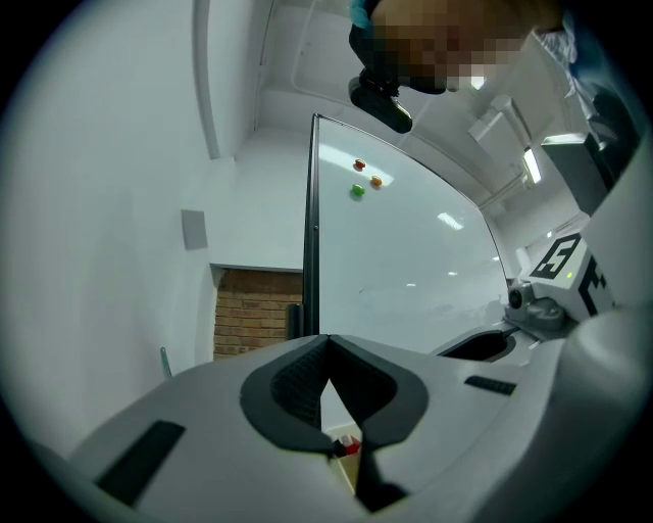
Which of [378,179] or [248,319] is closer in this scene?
[378,179]

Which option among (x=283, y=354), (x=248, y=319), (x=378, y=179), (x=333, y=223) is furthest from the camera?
(x=248, y=319)

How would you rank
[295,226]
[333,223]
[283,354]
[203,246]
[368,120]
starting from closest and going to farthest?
[283,354]
[333,223]
[203,246]
[295,226]
[368,120]

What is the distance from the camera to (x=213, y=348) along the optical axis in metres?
0.726

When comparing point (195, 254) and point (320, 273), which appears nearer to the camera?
point (320, 273)

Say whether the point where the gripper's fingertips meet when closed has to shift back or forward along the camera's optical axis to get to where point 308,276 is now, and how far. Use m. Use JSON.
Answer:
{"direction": "forward", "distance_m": 0.087}

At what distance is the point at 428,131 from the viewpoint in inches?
56.08

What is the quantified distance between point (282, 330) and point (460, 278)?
93.2cm

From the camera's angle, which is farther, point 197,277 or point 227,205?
point 227,205

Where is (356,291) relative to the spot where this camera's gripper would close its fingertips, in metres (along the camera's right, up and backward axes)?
(0.034, 0.010, -0.106)

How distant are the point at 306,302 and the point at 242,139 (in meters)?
1.671

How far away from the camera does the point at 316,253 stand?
0.213 metres

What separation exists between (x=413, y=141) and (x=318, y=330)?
241.8 centimetres

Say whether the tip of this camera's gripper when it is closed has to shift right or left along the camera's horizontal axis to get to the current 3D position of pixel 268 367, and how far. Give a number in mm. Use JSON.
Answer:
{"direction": "left", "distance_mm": 33}

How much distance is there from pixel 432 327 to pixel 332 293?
0.698ft

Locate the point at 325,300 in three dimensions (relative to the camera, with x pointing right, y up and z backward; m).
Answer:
(-0.001, -0.051, -0.196)

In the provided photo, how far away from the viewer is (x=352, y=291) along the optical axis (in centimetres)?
21.4

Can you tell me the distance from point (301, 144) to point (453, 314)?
1.825m

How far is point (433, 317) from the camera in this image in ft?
0.836

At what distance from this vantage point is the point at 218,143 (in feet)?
2.473

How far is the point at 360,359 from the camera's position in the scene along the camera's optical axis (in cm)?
6.9

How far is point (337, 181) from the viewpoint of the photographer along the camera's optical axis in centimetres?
28.6

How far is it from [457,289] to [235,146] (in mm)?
1660

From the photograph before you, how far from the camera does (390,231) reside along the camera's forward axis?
0.287 metres

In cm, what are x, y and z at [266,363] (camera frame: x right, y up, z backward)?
(-2.8, -4.7, -6.1)

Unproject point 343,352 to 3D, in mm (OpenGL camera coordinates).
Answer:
(10, -54, -83)

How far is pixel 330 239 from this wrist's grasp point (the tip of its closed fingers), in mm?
148
